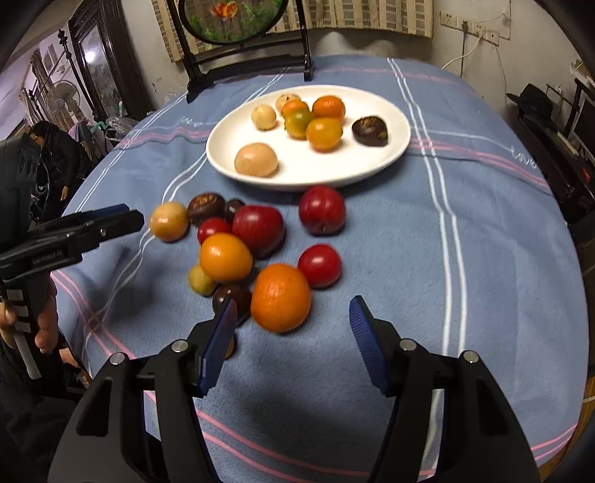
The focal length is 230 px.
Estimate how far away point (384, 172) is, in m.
0.22
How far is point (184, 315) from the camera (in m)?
0.17
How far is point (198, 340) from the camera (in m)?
0.08
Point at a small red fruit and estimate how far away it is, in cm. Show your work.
Pixel: (321, 265)
Edge pixels: (308, 248), (333, 283)
Apparent size = √((333 − 308)² + (283 − 248)²) = 43 px
Real size ≈ 3.0 cm
Distance from the camera = focal length × real size ÷ apparent size = 230 × 3.0 ÷ 43 = 16.0 cm
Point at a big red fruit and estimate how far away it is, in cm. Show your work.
Pixel: (259, 227)
Edge pixels: (241, 207), (278, 246)
Apparent size = √((278 − 241)² + (246 − 207)²) = 54 px
Real size ≈ 4.1 cm
Distance from the camera = focal length × real size ÷ apparent size = 230 × 4.1 ÷ 54 = 17.5 cm
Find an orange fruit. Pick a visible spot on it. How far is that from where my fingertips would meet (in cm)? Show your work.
Where the fingertips would meet: at (296, 306), depth ≈ 12.9 cm
Orange fruit: at (282, 295), depth ≈ 13.3 cm
Ahead = object depth − fingertip depth = 13.3 − 12.9 = 0.4 cm
Right of the fingertips ≈ -0.9 cm
Down from the fingertips ≈ -0.5 cm
Total distance = √(ahead² + right² + down²) = √(0.4² + (-0.9)² + (-0.5)²) = 1.1 cm
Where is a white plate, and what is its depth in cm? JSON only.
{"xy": [302, 167], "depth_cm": 24.2}
